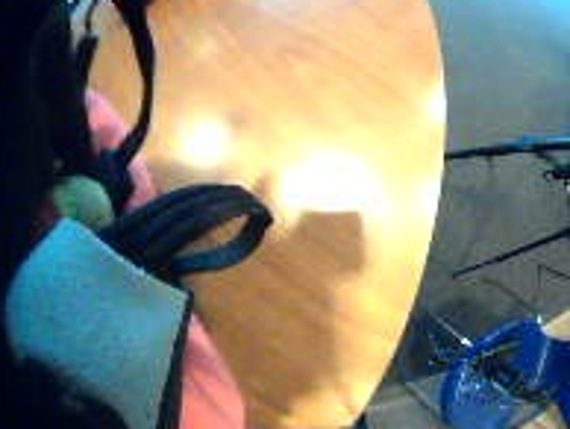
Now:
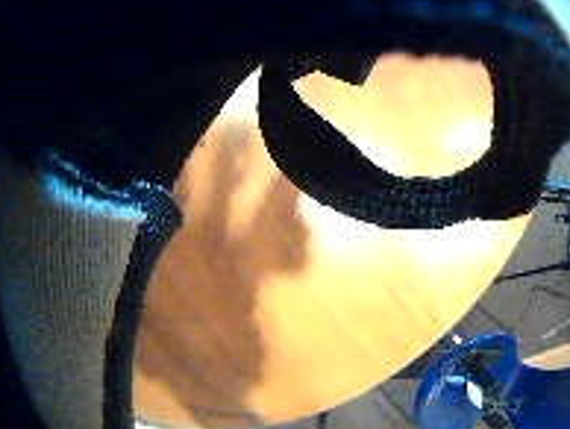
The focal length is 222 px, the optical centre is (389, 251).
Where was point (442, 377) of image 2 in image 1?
[458, 381]
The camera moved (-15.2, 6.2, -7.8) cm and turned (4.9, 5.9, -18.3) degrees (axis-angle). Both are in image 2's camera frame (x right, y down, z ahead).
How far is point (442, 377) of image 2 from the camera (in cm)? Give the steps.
Match in image 1: (458, 381)
Lens distortion: too large to triangulate
Depth ≈ 60.4 cm
